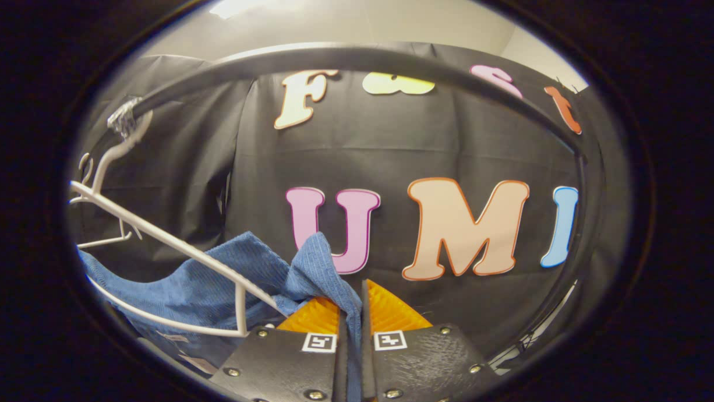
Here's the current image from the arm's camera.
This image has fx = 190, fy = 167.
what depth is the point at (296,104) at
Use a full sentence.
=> From where the picture was taken, the point at (296,104) is about 58.7cm away.
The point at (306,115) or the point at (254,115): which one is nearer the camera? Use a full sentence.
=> Between the point at (306,115) and the point at (254,115), the one that comes first in depth is the point at (306,115).
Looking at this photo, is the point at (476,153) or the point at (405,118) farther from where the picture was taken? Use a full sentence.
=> Between the point at (476,153) and the point at (405,118), the object deeper in the scene is the point at (405,118).
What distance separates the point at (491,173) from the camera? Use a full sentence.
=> From the lens, the point at (491,173) is about 38.0cm away.
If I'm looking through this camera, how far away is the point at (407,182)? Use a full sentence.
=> The estimated depth of the point at (407,182) from the camera is 43.5cm.
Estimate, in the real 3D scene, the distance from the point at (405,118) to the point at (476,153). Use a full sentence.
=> Taking depth into account, the point at (405,118) and the point at (476,153) are 22.3cm apart.
